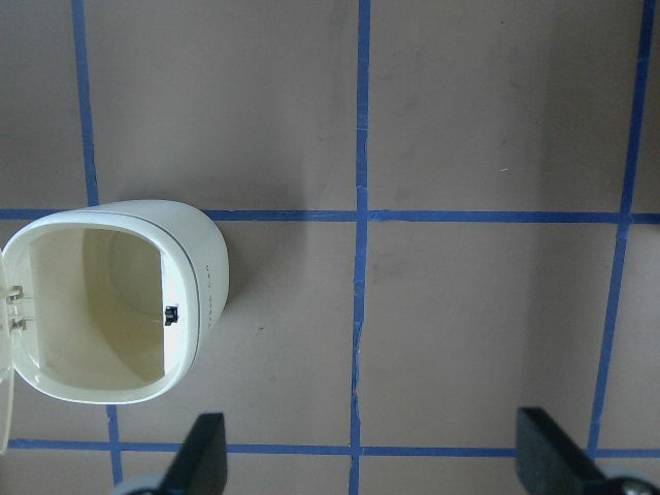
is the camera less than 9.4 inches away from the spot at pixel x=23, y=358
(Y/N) N
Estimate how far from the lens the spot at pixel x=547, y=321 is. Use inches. I'd say 18 inches.
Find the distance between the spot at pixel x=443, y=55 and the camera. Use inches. About 16 inches from the camera.
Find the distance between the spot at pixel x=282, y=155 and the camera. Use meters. Depth: 0.42 meters.
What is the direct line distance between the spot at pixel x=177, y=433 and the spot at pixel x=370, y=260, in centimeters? About 26 centimeters.
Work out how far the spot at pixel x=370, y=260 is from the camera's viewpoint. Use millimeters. 438 millimeters.
